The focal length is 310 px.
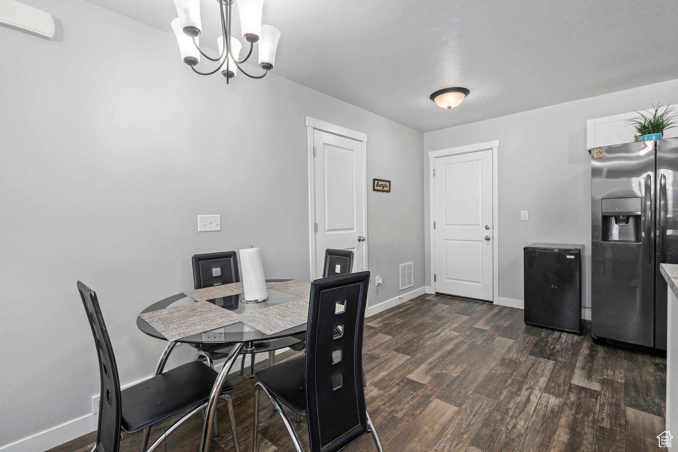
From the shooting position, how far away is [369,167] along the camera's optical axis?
375 cm

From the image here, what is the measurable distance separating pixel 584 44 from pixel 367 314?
10.5ft

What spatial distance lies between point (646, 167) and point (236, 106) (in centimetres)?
345

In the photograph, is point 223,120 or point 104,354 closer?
point 104,354

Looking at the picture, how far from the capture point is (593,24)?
202 cm

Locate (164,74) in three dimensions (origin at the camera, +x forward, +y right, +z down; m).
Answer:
(2.08, -1.19, -1.03)

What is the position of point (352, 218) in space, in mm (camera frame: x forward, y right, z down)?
(3500, 149, -91)

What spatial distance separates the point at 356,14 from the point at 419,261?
346 cm

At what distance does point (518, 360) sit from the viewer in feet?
8.40

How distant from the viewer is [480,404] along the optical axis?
1981 millimetres

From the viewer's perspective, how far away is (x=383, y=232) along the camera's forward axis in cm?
395

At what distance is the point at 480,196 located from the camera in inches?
164

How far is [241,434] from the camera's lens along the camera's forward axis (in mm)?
1711

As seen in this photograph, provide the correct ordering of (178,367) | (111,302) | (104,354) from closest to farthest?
1. (104,354)
2. (178,367)
3. (111,302)

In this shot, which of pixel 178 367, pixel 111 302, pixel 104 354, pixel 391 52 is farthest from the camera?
pixel 391 52

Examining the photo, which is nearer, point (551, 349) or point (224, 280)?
point (224, 280)

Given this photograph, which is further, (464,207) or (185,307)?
(464,207)

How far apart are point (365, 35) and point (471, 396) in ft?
8.47

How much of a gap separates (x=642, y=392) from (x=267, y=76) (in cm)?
365

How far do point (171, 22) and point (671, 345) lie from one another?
3.23 metres

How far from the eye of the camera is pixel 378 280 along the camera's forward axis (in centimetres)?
382

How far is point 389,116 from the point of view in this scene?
3.91 metres

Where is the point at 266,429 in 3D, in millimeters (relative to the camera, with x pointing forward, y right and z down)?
(1769, -422, 1178)
